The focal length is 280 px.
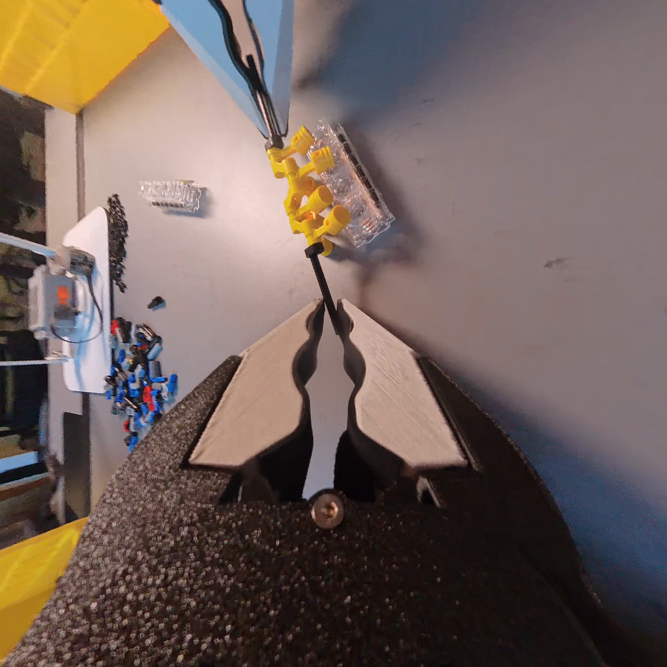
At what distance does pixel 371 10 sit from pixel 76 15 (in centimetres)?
28.7

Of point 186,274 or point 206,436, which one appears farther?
point 186,274

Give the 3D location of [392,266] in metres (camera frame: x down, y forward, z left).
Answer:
(-0.034, 0.144, -0.030)

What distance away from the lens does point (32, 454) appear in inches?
108.79

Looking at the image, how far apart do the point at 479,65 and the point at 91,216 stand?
441 millimetres

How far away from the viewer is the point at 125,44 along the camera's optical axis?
280 millimetres

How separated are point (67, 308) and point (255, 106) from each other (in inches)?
14.13

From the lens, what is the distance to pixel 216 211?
0.734 ft

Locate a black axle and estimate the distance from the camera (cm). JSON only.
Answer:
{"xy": [323, 281], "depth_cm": 14.8}

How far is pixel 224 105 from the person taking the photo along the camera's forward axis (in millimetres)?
220

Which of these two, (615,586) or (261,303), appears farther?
(261,303)

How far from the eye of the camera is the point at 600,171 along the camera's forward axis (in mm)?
101

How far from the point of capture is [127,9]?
0.242 m

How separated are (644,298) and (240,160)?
24.0 cm

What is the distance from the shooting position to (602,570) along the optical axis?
0.099m

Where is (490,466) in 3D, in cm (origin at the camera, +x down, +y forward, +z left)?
(3.0, 6.4, -3.6)

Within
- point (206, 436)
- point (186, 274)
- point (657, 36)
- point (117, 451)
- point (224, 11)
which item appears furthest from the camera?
point (117, 451)

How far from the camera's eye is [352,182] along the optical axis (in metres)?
0.142
